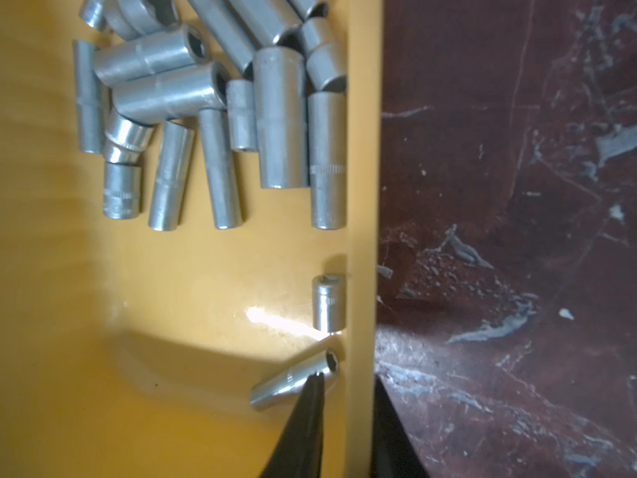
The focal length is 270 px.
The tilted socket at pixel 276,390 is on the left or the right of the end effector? left
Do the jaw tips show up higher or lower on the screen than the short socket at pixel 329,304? lower
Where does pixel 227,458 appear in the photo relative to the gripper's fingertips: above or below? below
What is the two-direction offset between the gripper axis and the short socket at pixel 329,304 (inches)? left by 0.3 in; up by 0.6 in
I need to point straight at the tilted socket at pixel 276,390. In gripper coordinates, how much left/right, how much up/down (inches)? left by 1.3 in; down by 1.3 in
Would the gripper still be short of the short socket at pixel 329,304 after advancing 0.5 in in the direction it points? yes
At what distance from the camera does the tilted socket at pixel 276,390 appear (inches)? ~5.1 in
